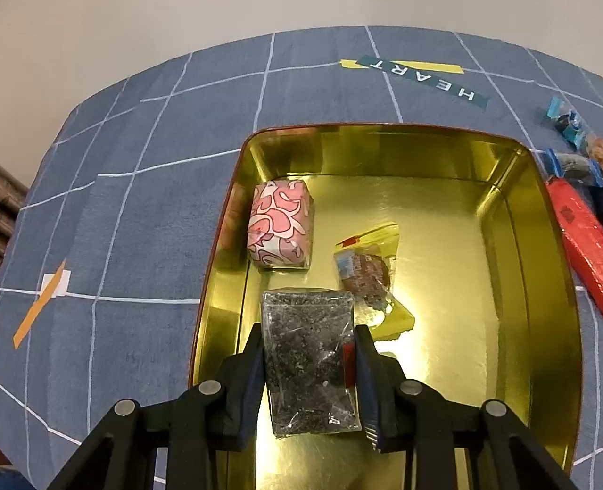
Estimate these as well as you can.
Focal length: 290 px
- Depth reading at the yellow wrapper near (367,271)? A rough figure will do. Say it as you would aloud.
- Fourteen centimetres.
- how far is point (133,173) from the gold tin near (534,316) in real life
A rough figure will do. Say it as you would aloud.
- Thirty-four centimetres.
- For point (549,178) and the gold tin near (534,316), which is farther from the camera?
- Point (549,178).
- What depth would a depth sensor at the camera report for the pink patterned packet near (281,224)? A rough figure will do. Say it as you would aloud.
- Sixteen centimetres.
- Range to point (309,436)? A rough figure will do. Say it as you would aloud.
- Thirteen centimetres.
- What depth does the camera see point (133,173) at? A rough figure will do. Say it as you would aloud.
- Twenty-four centimetres.
